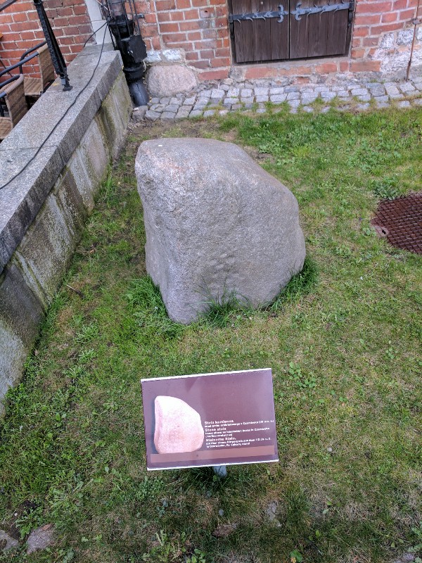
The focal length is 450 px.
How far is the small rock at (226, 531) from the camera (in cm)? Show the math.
Edge pixels: (214, 529), (236, 529)
Physical span: about 11.4 cm
Span in pixels = 236 - 214 = 22 px
Distance = focal length * physical span / span in pixels = 450 * 11.4 / 22 = 233.2 cm
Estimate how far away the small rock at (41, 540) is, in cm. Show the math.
Edge pixels: (26, 543), (53, 534)
Physical span: about 15.9 cm
Span in pixels = sqrt((53 - 26)^2 + (543 - 534)^2) = 28 px
Distance = focal length * physical span / span in pixels = 450 * 15.9 / 28 = 255.5 cm
